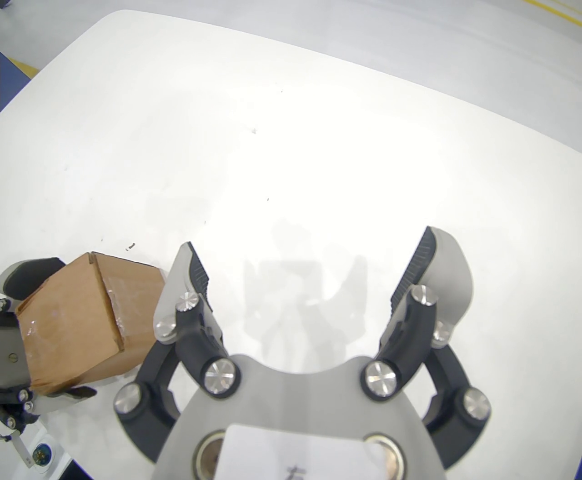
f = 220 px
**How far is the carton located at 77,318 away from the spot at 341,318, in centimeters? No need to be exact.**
about 21 centimeters

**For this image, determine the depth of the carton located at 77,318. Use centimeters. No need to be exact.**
about 14 centimeters

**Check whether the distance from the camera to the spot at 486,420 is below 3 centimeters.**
no

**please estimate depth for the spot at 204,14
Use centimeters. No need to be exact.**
about 159 centimeters

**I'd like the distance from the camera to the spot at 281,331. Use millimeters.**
about 210 millimeters

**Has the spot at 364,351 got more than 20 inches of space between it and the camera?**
no

